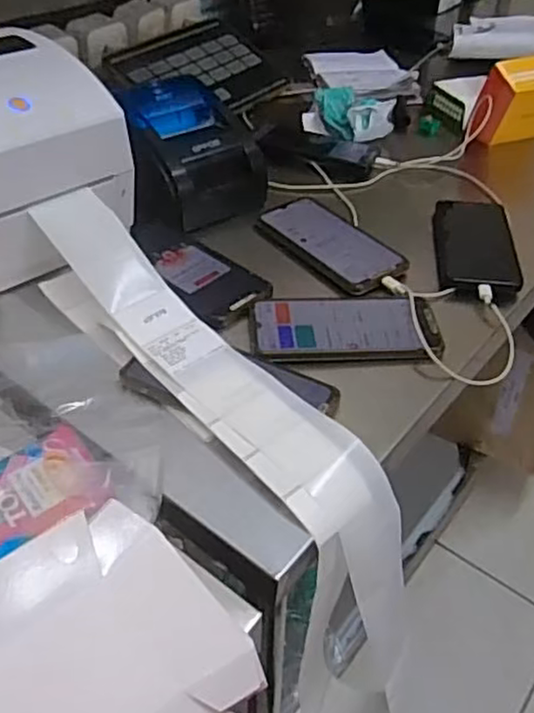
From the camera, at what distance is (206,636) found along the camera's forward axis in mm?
419

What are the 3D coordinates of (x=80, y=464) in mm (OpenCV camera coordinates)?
(-140, 81, 510)

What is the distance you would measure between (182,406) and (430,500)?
35.65 inches

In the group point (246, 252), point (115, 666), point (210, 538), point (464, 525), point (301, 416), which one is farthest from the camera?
point (464, 525)

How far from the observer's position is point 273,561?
449mm

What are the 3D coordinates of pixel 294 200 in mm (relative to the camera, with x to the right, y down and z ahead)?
(34, -180, 772)

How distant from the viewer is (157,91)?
0.769 metres

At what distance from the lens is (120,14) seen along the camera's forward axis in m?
1.049

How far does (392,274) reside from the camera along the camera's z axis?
0.672 metres

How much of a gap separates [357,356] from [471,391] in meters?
0.789

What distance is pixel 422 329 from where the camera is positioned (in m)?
0.604

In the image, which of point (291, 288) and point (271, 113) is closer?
point (291, 288)

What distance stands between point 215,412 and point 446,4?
1.243m

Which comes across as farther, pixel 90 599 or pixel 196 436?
pixel 196 436

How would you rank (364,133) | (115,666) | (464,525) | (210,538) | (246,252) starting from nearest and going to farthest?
(115,666) < (210,538) < (246,252) < (364,133) < (464,525)

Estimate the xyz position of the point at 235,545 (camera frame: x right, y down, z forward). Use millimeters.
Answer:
(-21, 130, 461)

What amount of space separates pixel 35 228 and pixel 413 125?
0.599 metres

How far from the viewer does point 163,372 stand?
1.822 ft

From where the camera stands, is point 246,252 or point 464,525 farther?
point 464,525

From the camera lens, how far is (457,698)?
1141mm

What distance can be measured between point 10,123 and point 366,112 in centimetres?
50.1

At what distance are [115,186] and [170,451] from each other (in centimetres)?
29.4

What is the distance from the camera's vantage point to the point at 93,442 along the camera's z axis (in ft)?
1.714
